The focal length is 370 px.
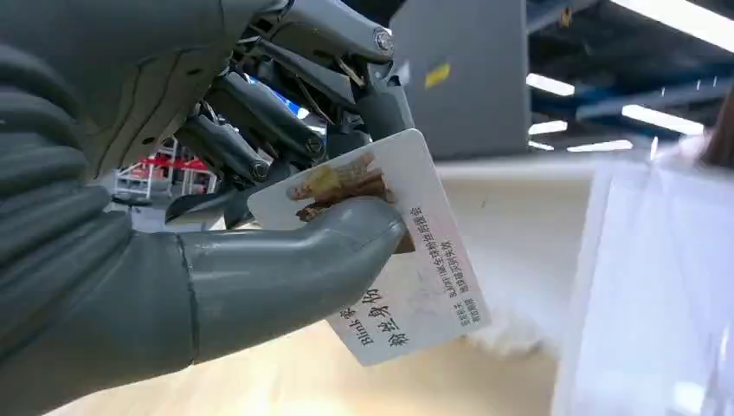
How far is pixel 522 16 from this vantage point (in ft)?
1.07

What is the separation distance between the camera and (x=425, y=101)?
49.0 centimetres

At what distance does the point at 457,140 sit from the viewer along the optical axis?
42.9 centimetres

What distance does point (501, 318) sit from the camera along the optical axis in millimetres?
525

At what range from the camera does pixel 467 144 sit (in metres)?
0.41

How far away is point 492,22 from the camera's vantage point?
14.16 inches

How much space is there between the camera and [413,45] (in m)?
0.51
